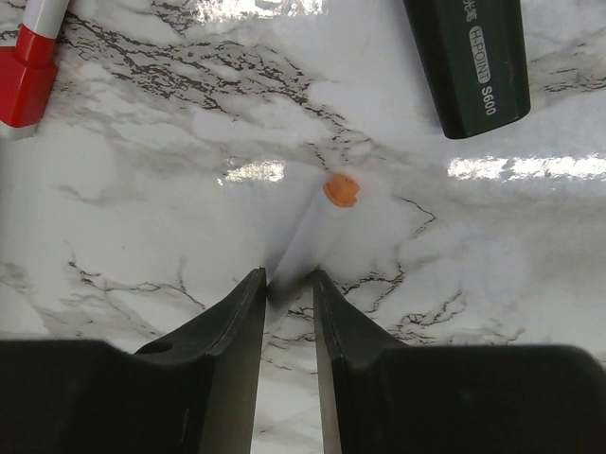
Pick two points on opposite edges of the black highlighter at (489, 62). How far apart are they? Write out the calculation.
Actual span ≈ 2.6 cm
Opposite edges: (424, 70), (525, 59)
Apparent span = √((525 - 424)² + (70 - 59)²) = 102 px
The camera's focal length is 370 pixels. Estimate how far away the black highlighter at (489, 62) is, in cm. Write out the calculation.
Depth = focal length · actual span / apparent span = 370 · 2.6 / 102 = 9.4 cm
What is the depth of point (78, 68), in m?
0.125
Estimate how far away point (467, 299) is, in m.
0.146
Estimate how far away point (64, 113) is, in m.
0.134
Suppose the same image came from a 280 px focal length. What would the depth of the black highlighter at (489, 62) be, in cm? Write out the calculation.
Depth = focal length · actual span / apparent span = 280 · 2.6 / 102 = 7.1 cm
